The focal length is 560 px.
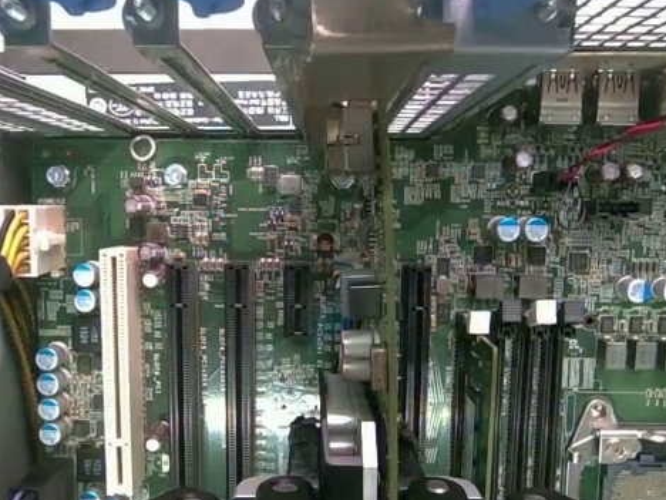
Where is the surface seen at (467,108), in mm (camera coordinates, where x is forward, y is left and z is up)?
(140, -33, 35)

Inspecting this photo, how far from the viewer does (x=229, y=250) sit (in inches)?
7.75

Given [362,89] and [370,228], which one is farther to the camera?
[370,228]

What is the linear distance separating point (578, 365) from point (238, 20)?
6.75 inches

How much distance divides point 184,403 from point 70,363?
44mm

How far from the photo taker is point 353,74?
10.4 cm

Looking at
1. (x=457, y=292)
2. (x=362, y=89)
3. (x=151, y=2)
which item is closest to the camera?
(x=151, y=2)

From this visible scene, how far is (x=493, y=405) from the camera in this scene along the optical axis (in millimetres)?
169

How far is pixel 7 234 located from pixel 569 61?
176 mm

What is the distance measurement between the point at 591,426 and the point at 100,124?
0.195m

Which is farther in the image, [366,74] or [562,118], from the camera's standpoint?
[562,118]

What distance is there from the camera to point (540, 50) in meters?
0.088

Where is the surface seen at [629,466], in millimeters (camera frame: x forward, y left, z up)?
(201, -107, -78)

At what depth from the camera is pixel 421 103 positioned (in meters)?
0.131

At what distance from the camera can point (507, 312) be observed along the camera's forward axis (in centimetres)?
18.1

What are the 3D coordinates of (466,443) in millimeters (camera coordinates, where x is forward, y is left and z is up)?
(195, -46, -68)

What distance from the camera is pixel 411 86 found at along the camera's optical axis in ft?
0.367

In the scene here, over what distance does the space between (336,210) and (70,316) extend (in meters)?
0.103

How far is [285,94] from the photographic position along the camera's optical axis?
4.92 inches

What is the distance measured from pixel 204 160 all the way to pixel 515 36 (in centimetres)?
13.0

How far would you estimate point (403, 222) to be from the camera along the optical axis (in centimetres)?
19.7

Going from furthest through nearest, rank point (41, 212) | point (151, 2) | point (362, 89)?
point (41, 212) > point (362, 89) > point (151, 2)

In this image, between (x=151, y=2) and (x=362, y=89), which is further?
(x=362, y=89)
